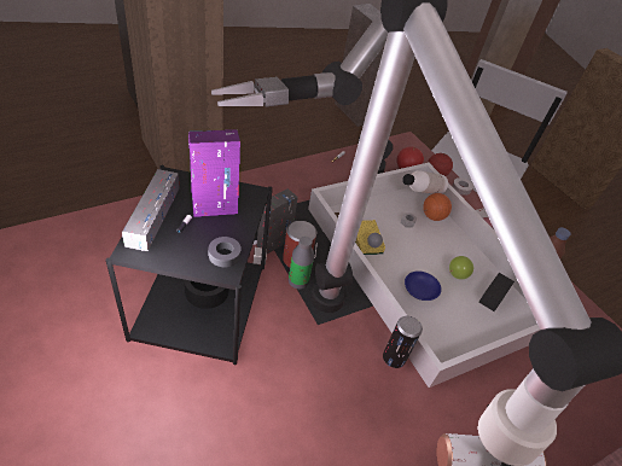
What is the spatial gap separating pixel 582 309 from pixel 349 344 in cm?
67.5

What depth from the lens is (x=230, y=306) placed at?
1162 millimetres

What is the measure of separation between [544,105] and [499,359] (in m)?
1.66

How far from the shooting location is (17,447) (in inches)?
35.06

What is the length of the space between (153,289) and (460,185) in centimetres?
99.7

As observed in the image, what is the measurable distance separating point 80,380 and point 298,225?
1.955 ft

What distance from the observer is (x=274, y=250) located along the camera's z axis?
4.330 feet

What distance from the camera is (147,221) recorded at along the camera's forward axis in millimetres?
911

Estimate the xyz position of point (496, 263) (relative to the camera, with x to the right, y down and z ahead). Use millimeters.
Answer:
(499, 84, 1376)

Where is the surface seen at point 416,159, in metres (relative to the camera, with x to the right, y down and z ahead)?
(0.322, -0.223, 1.577)

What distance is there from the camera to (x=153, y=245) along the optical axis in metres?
0.93

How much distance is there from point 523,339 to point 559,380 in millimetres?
698

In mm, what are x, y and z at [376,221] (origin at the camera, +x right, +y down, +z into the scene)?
(184, -31, 1446)

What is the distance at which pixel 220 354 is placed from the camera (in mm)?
1070

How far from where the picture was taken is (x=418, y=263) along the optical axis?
135.2cm

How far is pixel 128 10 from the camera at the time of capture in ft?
8.10

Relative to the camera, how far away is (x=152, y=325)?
1.10 meters

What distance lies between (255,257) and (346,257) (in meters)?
0.28
